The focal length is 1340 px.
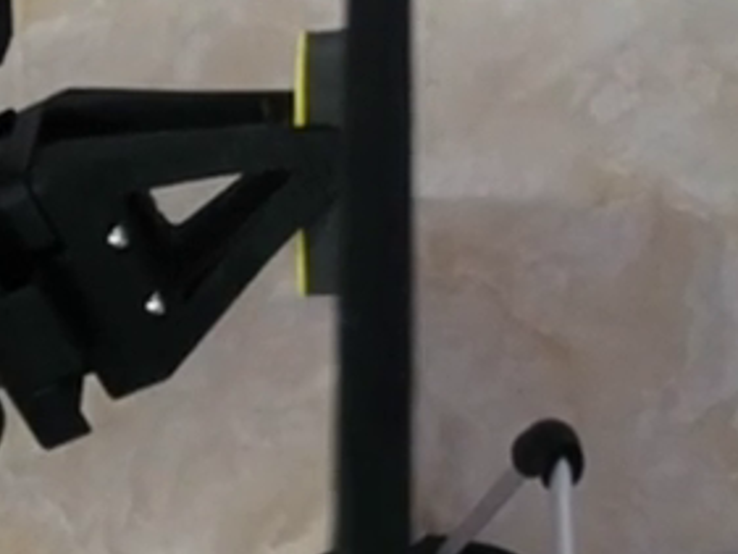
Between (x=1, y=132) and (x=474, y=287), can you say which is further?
(x=474, y=287)

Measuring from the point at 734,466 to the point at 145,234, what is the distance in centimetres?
18.1

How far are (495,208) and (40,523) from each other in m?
0.197

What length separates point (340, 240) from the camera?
1.135 feet

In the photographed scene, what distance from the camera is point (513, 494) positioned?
1.324 ft

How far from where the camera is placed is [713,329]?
0.402 meters

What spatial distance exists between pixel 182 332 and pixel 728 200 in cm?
18.2

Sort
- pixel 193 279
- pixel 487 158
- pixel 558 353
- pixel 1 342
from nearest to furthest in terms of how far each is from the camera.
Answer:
1. pixel 1 342
2. pixel 193 279
3. pixel 558 353
4. pixel 487 158

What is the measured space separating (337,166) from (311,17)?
0.633 feet

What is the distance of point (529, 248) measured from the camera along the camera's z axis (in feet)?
1.444

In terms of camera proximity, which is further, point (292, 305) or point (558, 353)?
point (292, 305)

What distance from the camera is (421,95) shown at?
0.487 meters

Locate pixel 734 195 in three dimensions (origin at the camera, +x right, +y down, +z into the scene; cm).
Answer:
(11.6, -2.6, 41.9)

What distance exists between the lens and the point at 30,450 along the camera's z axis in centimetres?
48.5

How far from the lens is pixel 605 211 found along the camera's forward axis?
0.435 metres

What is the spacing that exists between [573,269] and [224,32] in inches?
7.56

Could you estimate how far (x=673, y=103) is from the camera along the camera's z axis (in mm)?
443

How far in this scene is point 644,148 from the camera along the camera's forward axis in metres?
0.439

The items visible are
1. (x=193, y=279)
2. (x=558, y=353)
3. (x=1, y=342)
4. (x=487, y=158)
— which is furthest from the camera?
(x=487, y=158)

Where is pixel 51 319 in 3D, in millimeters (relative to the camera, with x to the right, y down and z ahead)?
(-78, 10, 325)

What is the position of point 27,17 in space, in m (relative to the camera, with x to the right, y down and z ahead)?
(-0.155, -0.119, 0.596)

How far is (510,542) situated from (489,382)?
5.4cm

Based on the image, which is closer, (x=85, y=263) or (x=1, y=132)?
(x=85, y=263)
